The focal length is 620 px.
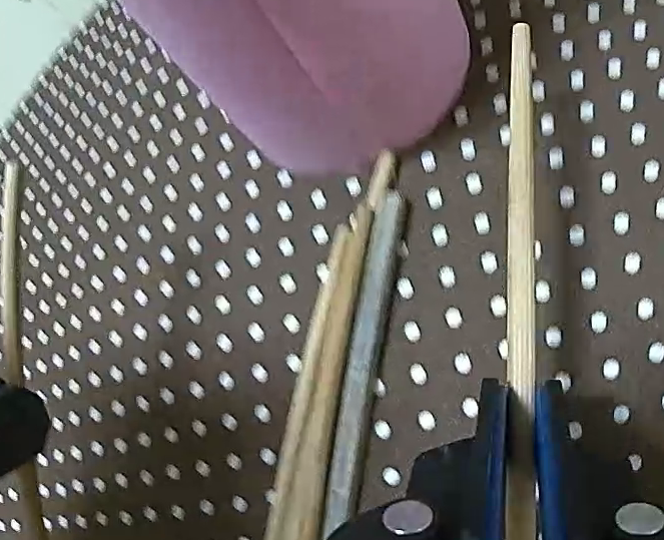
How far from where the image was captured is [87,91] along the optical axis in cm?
27.1

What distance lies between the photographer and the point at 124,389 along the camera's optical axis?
0.657 ft

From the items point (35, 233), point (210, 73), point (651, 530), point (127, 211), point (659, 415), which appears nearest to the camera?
point (651, 530)

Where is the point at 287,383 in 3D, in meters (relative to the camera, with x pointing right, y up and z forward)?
(-0.013, -0.031, 0.173)

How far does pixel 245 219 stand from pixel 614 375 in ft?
0.40

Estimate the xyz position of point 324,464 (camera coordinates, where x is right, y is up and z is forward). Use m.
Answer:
(-0.004, -0.050, 0.157)

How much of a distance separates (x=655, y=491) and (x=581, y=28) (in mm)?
136

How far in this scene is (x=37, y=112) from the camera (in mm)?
290

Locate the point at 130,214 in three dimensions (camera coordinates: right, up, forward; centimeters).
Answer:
(-7.7, 1.9, 22.6)

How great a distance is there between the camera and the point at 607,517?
0.251 ft

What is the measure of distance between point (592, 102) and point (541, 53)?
0.03 meters

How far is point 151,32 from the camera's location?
0.14 metres

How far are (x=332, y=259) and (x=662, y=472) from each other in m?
0.10

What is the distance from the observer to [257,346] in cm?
18.1

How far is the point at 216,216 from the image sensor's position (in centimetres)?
20.5

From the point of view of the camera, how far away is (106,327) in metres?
0.21

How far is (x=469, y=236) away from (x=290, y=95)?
0.197 feet

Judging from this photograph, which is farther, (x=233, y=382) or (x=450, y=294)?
(x=233, y=382)

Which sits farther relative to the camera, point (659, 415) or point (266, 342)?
point (266, 342)

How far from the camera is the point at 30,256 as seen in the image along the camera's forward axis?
0.823ft

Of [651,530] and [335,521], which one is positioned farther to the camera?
[335,521]

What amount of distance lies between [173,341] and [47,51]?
3.016 ft

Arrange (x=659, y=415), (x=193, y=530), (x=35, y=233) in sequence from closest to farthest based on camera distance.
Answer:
1. (x=659, y=415)
2. (x=193, y=530)
3. (x=35, y=233)
